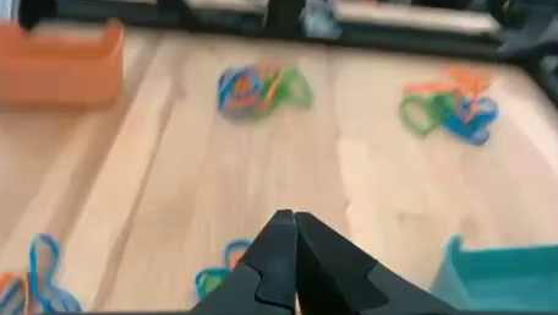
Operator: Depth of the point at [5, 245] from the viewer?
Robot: Approximately 11.7 inches.
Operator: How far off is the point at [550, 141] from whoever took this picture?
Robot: Approximately 19.6 inches.
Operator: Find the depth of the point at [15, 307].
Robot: Approximately 10.4 inches.
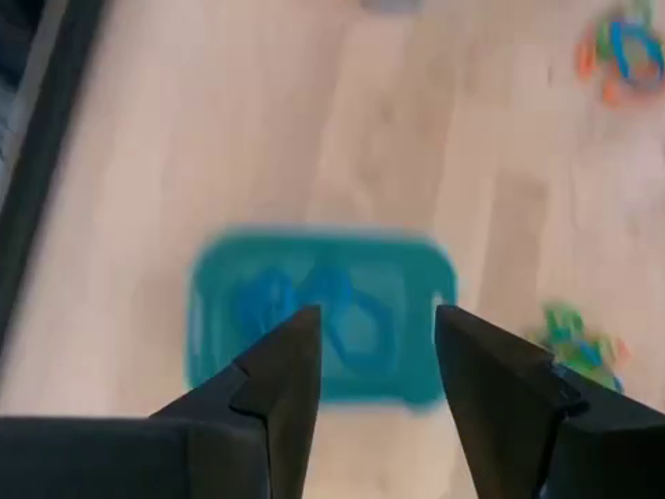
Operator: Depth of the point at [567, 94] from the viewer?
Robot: Approximately 14.8 inches.
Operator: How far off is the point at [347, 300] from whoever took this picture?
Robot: Approximately 12.2 inches.
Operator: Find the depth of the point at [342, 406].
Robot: Approximately 12.1 inches.
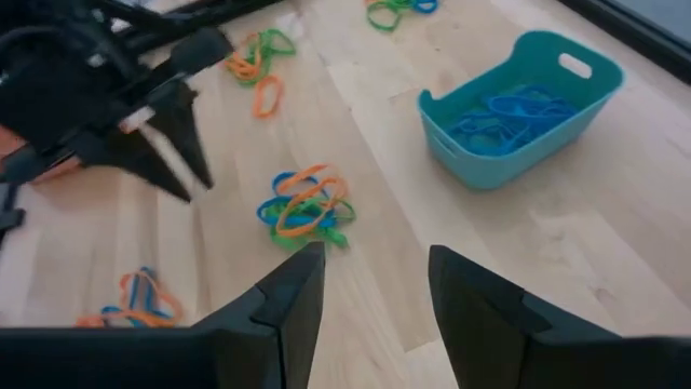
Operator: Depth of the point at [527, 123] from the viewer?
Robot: Approximately 12.2 inches.
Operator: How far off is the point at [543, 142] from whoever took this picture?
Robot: Approximately 10.5 inches.
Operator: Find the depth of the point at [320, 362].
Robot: Approximately 10.3 inches.
